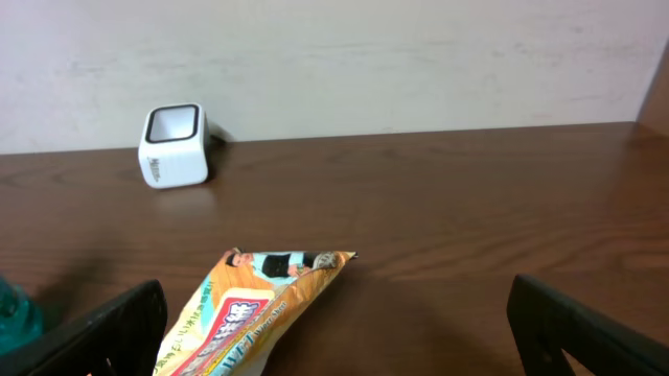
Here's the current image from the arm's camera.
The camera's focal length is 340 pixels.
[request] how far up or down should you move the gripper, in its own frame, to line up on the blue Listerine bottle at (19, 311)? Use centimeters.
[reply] The gripper should go 12.4 cm down.
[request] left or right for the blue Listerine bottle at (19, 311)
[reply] left
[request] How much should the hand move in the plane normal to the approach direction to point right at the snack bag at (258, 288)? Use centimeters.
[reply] The gripper should go 5.5 cm left and 10.2 cm down.
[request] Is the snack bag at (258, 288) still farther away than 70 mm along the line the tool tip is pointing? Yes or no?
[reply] Yes
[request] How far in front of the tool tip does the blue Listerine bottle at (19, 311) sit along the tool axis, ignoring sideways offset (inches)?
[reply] 4.8 in more.
